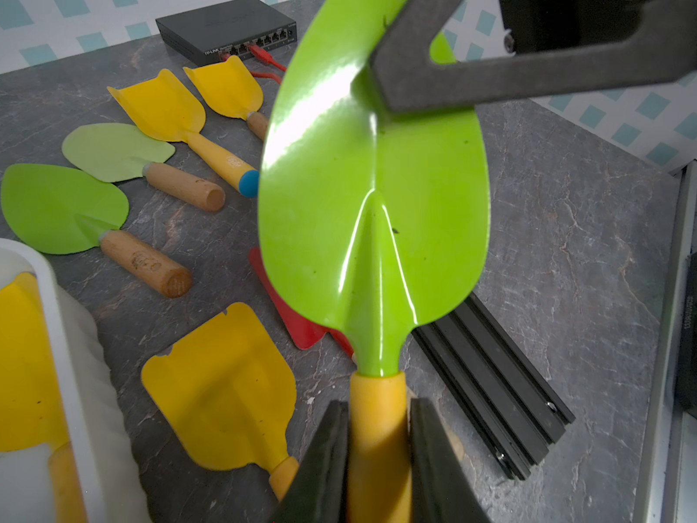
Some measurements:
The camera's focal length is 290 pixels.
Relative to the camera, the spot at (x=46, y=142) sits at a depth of 31.7 centimetres.
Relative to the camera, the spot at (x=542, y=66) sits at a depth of 6.8 centimetres.
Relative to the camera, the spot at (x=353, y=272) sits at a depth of 9.2 centimetres.
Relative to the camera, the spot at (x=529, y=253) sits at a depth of 28.9 centimetres.
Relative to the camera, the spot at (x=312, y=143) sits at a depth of 8.1 centimetres.
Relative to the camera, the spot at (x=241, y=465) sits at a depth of 18.4 centimetres.
